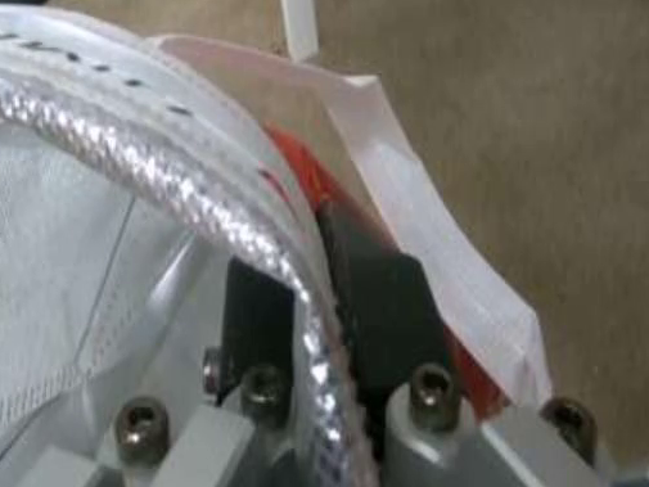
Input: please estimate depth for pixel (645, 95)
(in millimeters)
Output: 868 mm
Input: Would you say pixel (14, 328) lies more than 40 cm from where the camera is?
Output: nope
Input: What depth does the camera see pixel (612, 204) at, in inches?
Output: 31.2 in
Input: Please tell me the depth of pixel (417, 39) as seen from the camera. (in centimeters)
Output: 101.3 cm
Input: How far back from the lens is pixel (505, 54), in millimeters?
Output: 956 mm
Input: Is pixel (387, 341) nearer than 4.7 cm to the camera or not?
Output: nope
